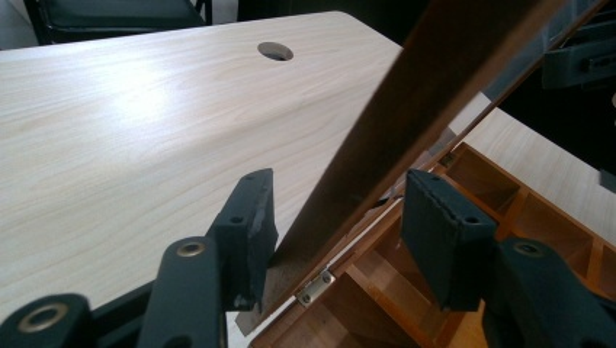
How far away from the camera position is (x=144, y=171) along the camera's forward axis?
24.9cm

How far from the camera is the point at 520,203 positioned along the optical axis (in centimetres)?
25.8

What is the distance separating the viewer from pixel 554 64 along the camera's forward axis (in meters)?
0.206

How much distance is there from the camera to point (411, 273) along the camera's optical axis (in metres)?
0.242

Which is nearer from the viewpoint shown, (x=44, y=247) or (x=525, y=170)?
(x=44, y=247)

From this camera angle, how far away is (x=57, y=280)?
0.183 m

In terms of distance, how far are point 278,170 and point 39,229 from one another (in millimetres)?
173

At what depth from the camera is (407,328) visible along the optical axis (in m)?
0.164

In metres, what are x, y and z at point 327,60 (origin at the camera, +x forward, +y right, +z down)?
(0.456, 0.028, -0.165)

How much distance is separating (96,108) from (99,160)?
6.6cm

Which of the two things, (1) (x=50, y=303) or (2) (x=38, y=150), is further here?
(2) (x=38, y=150)

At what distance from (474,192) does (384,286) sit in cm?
14.2

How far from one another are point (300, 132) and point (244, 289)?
261 mm

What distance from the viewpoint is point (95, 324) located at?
61 mm

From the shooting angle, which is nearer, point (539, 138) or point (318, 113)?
point (318, 113)

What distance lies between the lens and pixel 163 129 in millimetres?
284

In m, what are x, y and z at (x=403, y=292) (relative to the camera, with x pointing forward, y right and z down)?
(0.235, 0.071, 0.088)
